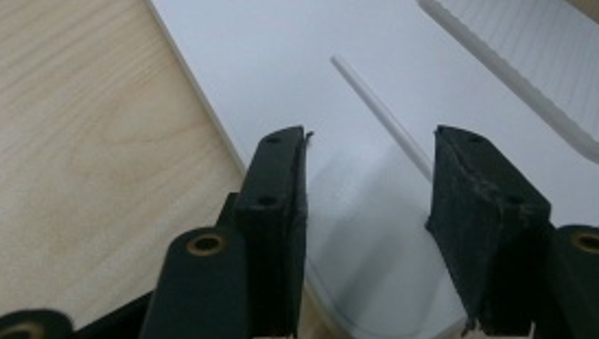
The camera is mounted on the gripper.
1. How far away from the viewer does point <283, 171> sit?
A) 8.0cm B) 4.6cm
A
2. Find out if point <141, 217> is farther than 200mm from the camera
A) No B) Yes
A
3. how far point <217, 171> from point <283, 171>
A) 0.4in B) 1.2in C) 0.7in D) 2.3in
D
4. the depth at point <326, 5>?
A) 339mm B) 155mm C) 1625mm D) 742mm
B
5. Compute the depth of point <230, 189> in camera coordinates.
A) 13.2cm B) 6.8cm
A
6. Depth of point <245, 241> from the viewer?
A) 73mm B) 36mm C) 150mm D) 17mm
A
